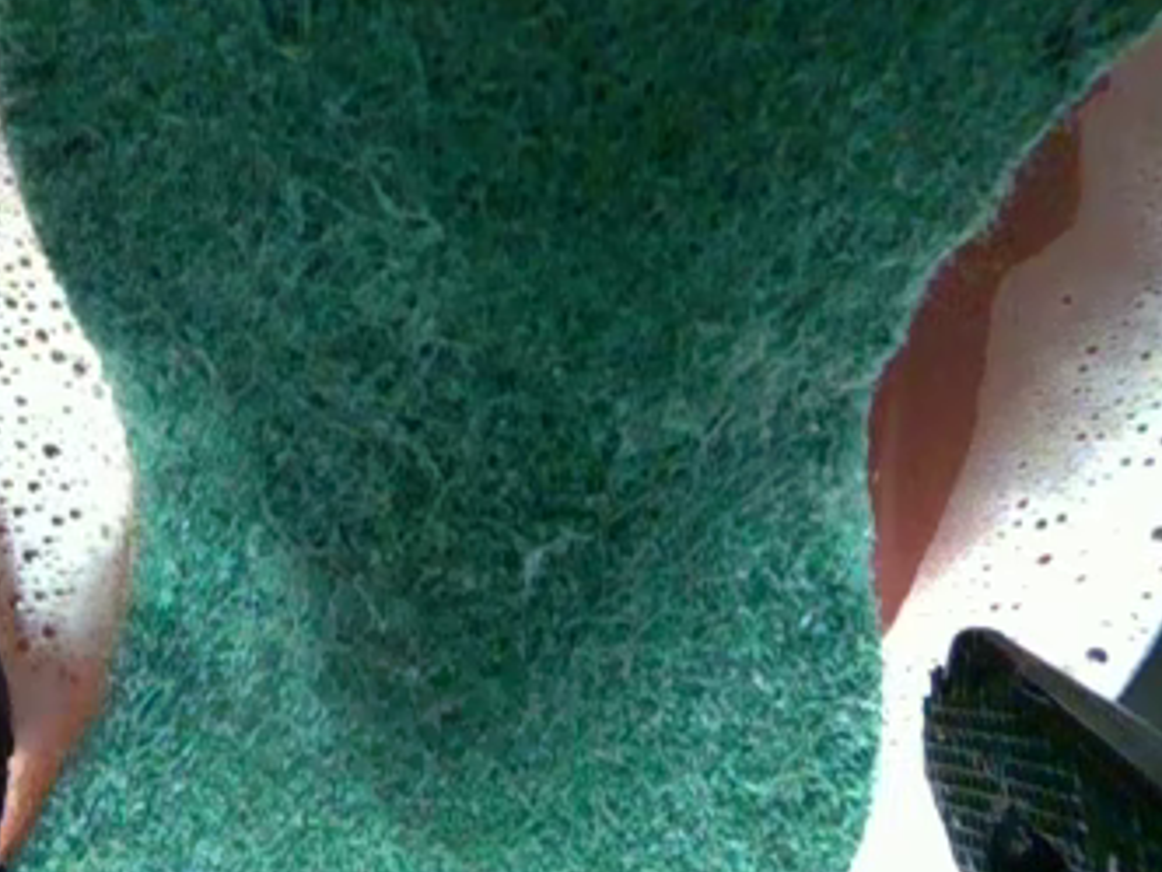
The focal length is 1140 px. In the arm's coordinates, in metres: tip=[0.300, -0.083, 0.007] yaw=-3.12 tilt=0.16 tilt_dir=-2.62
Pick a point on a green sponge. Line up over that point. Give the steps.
Green sponge: pixel (463, 281)
Spot straight below the gripper: (457, 685)
Error right in the image ≈ 0.000 m
Error up in the image ≈ 0.037 m
Image right, in the arm's axes = (cos(yaw), sin(yaw)) = (cos(-3.12), sin(-3.12)) = (-1.000, -0.022)
Image up, in the arm's axes = (-sin(yaw), cos(yaw)) = (0.022, -1.000)
Move = error right · image right + error up · image up = 0.000 · (-1.000, -0.022) + 0.037 · (0.022, -1.000) = (0.001, -0.037) m
Goal = tip + move = (0.300, -0.083) + (0.001, -0.037) = (0.301, -0.120) m
Distance to move = √(0.001² + (-0.037)²) = 0.037 m
Lined up before moving (within 0.02 m)? 0.037 ≥ 0.02, so no
